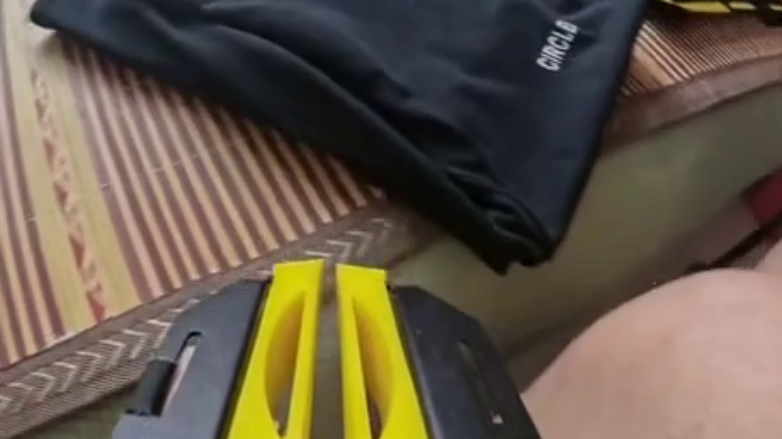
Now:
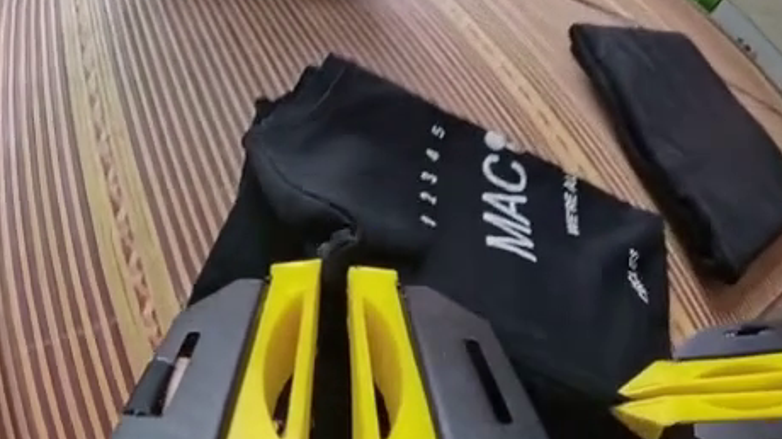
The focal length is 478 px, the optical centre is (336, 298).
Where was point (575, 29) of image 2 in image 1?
out of view
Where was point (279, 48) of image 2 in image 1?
out of view
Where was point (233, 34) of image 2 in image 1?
out of view
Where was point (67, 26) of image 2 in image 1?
out of view
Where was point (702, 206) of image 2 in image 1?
out of view
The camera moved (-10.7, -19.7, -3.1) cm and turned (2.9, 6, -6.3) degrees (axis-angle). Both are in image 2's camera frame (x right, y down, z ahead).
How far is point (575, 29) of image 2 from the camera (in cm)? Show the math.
Match in image 1: out of view, so can't triangulate
Estimated depth ≈ 49.7 cm
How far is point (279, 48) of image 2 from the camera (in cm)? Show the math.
Match in image 1: out of view, so can't triangulate
Estimated depth ≈ 43.4 cm
